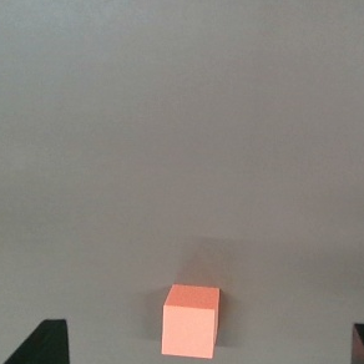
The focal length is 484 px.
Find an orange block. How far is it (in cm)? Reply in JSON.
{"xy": [192, 319], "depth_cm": 56.1}
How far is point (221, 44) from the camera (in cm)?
56.0
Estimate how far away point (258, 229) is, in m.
0.599
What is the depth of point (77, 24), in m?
0.560
